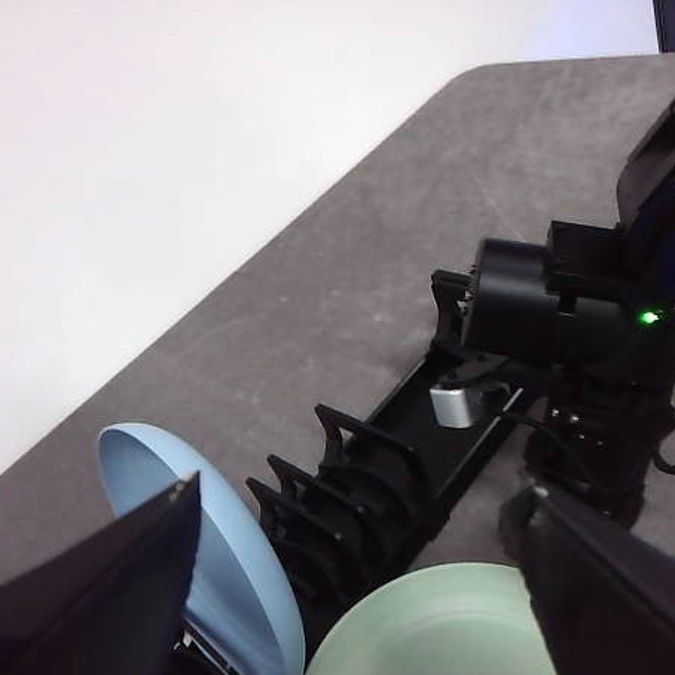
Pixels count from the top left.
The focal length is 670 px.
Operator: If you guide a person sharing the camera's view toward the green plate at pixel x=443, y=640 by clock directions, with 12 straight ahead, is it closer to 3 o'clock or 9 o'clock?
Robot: 3 o'clock
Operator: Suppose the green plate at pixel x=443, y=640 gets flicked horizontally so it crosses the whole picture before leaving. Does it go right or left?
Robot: left
